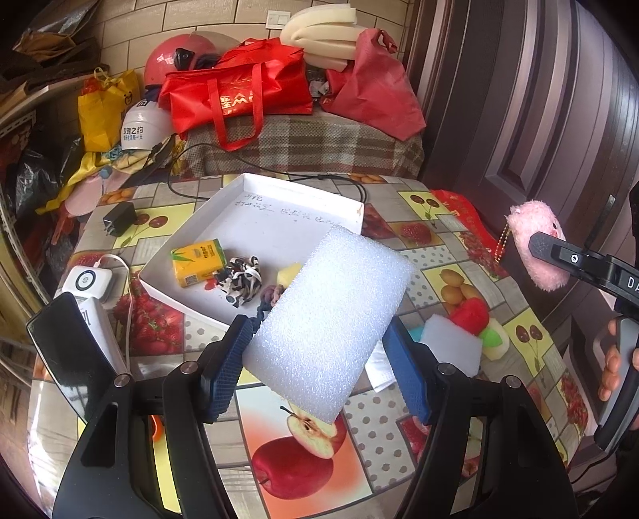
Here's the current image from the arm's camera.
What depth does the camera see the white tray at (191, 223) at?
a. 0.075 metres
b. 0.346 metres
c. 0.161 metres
b
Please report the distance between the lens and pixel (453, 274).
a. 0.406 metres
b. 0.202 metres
a
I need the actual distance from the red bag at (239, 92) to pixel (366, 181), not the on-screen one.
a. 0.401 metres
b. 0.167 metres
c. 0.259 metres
a
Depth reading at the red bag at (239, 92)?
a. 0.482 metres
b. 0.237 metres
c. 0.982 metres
a
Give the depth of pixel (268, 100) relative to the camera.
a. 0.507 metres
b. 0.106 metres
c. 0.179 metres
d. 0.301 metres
a
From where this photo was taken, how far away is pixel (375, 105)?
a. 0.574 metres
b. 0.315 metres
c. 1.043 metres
a
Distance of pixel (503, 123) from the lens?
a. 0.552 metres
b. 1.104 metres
a
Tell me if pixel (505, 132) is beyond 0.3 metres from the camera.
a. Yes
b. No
a
